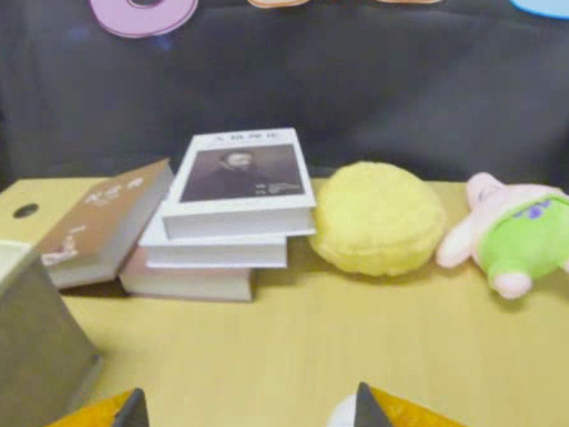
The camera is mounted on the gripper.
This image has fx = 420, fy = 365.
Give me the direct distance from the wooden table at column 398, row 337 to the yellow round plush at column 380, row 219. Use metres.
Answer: Approx. 0.146 metres
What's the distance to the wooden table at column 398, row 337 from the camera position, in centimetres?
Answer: Approx. 39.4 centimetres
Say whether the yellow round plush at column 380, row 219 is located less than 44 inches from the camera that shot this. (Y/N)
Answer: Y
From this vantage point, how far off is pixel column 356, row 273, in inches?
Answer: Approx. 19.4 inches
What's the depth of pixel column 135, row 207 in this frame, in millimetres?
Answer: Approx. 542 millimetres
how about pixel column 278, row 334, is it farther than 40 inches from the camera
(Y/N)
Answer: N
